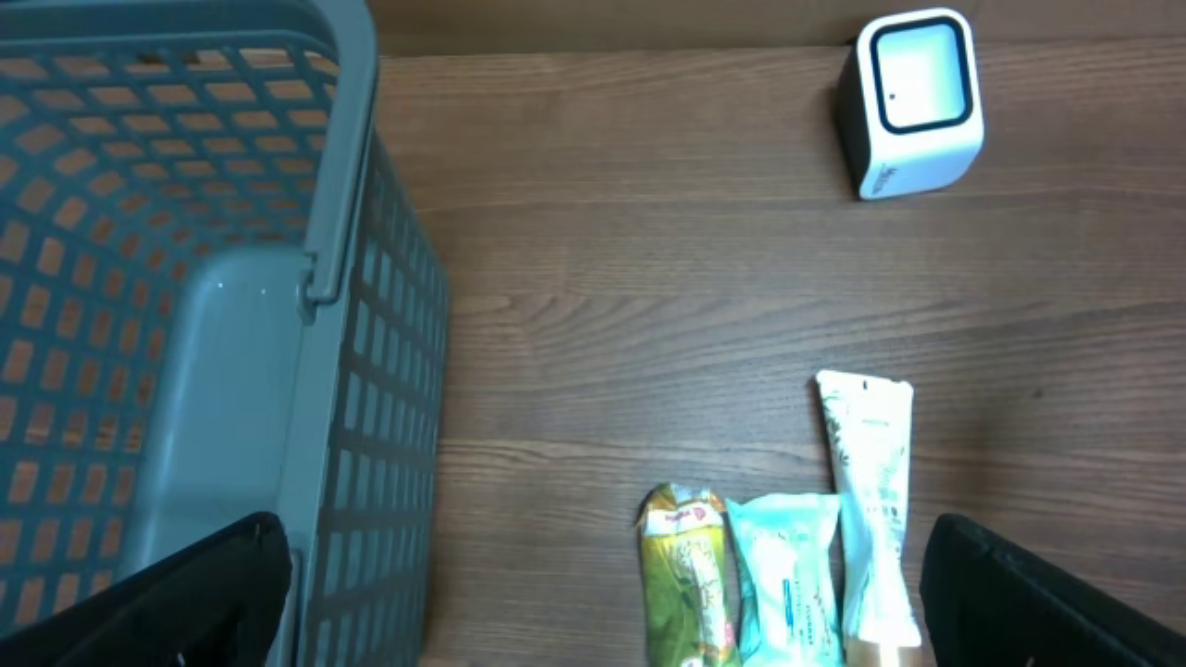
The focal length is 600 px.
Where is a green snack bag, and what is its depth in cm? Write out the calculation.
Location: (681, 521)
Edge pixels: (644, 580), (723, 573)
Size in pixels = sqrt((723 - 644)^2 + (580 - 573)^2) = 79 px
True size: about 5.8 cm
Depth = focal length * true size / size in pixels = 600 * 5.8 / 79 = 44.1 cm
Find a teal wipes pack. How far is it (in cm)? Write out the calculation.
Location: (784, 525)
Edge pixels: (740, 582), (831, 580)
Size in pixels = sqrt((831 - 740)^2 + (582 - 580)^2) = 91 px
True size: about 6.2 cm
Depth = focal length * true size / size in pixels = 600 * 6.2 / 91 = 40.9 cm
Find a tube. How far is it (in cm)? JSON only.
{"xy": [866, 401], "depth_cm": 45.3}
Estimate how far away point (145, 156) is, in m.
0.393
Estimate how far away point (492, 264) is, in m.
0.530
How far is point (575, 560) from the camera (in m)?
0.457
